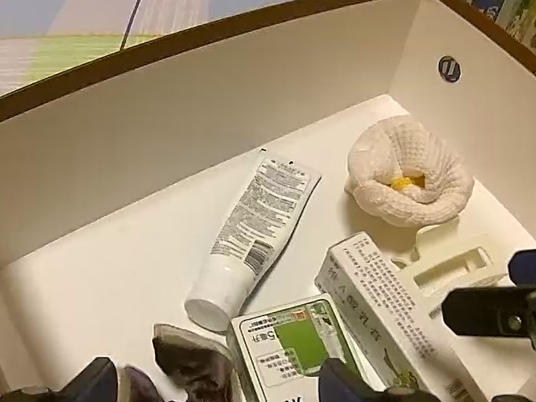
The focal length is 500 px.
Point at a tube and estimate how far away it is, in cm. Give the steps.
Pixel: (259, 223)
Edges: (220, 229), (276, 258)
Span in pixels = sqrt((276 - 220)^2 + (258 - 229)^2) = 63 px
Real span ≈ 3.6 cm
Depth = focal length * real span / span in pixels = 500 * 3.6 / 63 = 28.6 cm
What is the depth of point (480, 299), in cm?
16.7
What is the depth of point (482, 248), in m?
0.287
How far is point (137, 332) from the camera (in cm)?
27.1
